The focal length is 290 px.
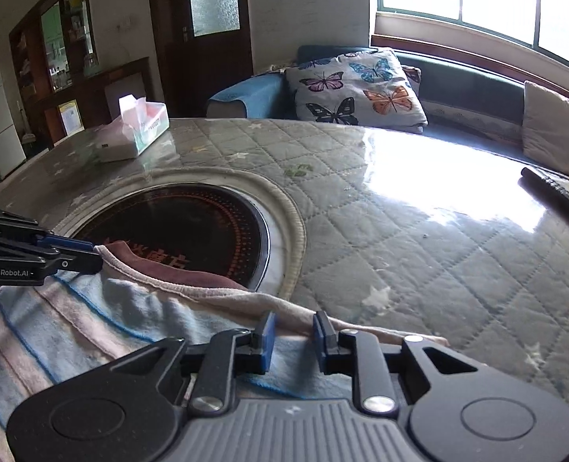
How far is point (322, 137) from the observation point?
405mm

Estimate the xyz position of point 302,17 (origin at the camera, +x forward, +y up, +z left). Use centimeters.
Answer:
(148.2, 134.8, -9.9)

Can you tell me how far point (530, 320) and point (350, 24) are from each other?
1.86 m

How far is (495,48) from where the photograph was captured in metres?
1.47

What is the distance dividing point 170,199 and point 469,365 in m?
0.32

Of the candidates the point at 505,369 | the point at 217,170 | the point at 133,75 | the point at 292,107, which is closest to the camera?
the point at 505,369

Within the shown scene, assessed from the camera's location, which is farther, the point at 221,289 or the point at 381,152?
the point at 381,152

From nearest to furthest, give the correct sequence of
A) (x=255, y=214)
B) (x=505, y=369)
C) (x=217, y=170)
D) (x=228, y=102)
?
1. (x=505, y=369)
2. (x=255, y=214)
3. (x=217, y=170)
4. (x=228, y=102)

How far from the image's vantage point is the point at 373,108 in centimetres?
121.8

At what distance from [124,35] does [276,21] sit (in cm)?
142.2

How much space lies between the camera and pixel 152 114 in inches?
16.83

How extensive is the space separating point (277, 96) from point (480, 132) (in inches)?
45.25

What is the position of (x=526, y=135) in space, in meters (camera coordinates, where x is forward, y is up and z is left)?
(1.171, 0.568, -1.355)

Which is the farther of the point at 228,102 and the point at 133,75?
the point at 133,75

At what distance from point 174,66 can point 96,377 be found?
262.6 cm

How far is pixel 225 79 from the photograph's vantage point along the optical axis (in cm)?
204.3

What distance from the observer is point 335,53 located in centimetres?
144.8

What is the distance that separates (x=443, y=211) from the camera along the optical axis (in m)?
0.26

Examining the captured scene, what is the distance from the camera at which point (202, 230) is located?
0.27 m

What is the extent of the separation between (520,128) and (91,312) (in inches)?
76.28

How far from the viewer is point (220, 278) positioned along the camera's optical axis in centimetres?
21.1

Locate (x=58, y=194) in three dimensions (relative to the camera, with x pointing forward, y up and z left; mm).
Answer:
(356, 63, 354)

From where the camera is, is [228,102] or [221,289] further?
[228,102]
